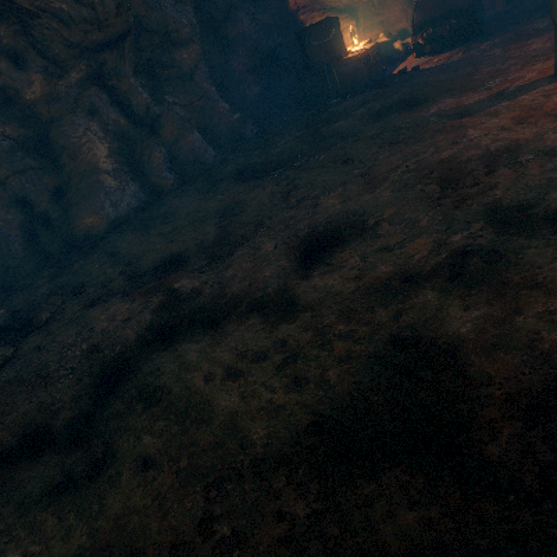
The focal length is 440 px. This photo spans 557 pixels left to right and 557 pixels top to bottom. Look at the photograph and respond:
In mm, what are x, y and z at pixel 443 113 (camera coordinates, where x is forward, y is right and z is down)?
(7705, 2757, -2731)

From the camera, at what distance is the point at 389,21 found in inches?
583

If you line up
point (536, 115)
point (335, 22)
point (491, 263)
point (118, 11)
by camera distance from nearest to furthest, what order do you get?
point (491, 263)
point (536, 115)
point (118, 11)
point (335, 22)

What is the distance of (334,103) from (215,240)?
20.5ft

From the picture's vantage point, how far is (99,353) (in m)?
4.87

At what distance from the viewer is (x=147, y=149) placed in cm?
1041

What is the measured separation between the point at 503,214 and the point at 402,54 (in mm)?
10563

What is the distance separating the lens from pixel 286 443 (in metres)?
2.95

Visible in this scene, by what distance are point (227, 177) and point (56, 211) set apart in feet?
12.2

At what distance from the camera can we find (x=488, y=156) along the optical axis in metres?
5.59

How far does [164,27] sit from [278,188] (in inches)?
240

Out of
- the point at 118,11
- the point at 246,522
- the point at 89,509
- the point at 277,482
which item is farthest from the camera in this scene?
the point at 118,11

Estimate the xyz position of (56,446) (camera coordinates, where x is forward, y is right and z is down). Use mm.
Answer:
(3953, -2048, 1556)

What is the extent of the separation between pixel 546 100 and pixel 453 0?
6549 millimetres

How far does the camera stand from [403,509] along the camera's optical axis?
2.34m

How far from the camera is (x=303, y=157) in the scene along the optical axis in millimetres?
8740

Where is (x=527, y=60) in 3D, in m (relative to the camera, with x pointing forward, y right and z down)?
(8.43, 4.49, -3.91)

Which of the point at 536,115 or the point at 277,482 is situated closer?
the point at 277,482

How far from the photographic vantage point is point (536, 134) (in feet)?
18.4

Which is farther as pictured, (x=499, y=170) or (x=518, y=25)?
(x=518, y=25)

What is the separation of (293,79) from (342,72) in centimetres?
278

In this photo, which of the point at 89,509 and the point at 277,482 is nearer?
the point at 277,482

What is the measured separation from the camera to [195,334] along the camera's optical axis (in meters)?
4.66
